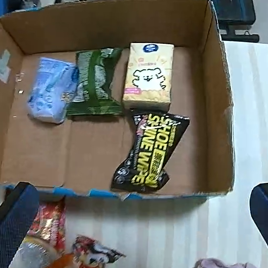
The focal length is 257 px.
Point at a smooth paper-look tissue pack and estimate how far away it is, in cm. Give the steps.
Position in the image: (148, 75)
Opposite edges: (146, 110), (149, 43)
Apparent size = √((149 - 146)² + (110 - 43)²) = 67 px
True size ≈ 9.1 cm
Depth = focal length · true size / apparent size = 257 · 9.1 / 67 = 34.9 cm
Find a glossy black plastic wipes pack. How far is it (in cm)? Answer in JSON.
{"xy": [152, 152], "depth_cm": 30.6}
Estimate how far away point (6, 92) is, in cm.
36.4
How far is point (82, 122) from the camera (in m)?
0.359
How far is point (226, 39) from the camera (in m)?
1.191
